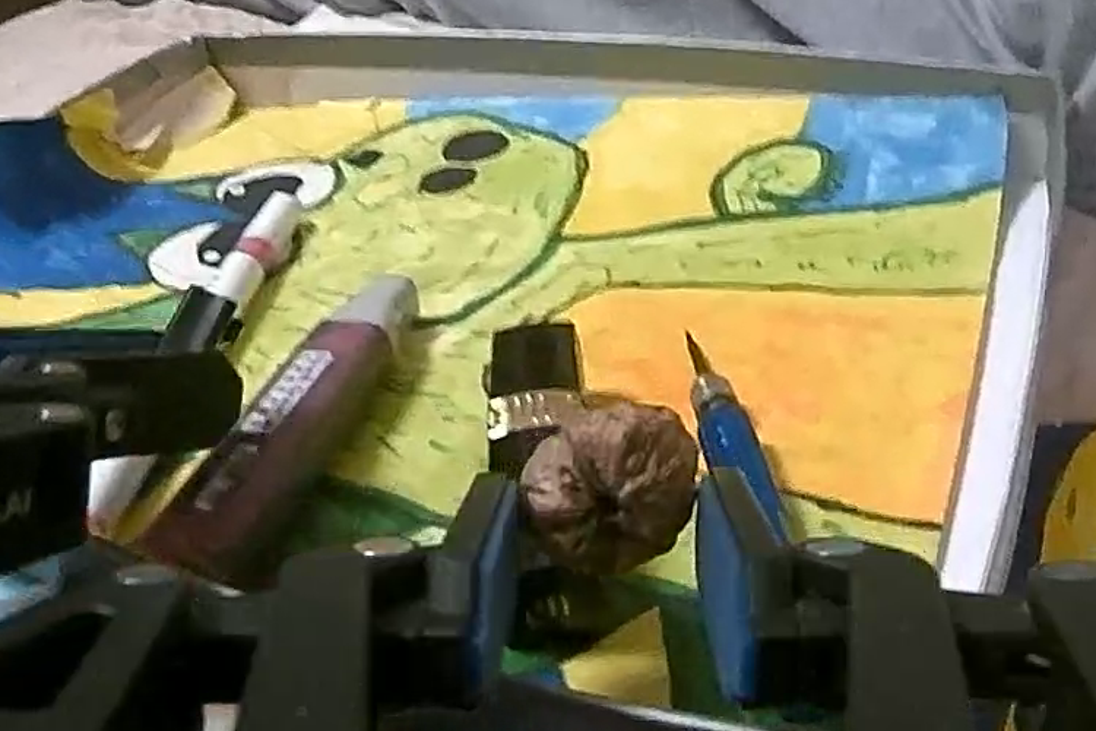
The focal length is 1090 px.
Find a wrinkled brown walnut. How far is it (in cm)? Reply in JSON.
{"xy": [607, 484], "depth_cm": 14.2}
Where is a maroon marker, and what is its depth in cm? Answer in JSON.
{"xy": [234, 510], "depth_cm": 19.8}
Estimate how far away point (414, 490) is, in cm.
22.7
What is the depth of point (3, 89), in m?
0.54
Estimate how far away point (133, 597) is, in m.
0.08
